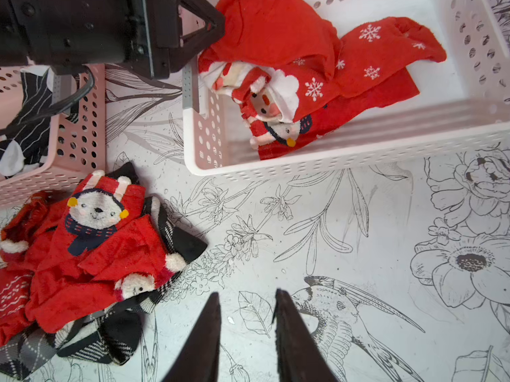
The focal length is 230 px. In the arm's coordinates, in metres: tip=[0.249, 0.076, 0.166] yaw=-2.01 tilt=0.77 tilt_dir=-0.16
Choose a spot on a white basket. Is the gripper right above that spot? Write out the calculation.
White basket: pixel (487, 94)
Where the gripper would land: (285, 268)
Offset right in the image: about 0.197 m
Offset up in the image: about 0.152 m
Image right, in the arm's axes = (cos(yaw), sin(yaw)) = (cos(-2.01), sin(-2.01)) = (-0.425, -0.905)
Image up, in the arm's axes = (-sin(yaw), cos(yaw)) = (0.905, -0.425)
Move = offset right * image right + offset up * image up = 0.197 * (-0.425, -0.905) + 0.152 * (0.905, -0.425) = (0.054, -0.243) m
Goal = tip + move = (0.249, 0.076) + (0.054, -0.243) = (0.303, -0.167) m
Length of the move = sqrt(0.054^2 + (-0.243)^2) = 0.249 m
Lined up (within 0.02 m)? 0.249 >= 0.02, so no
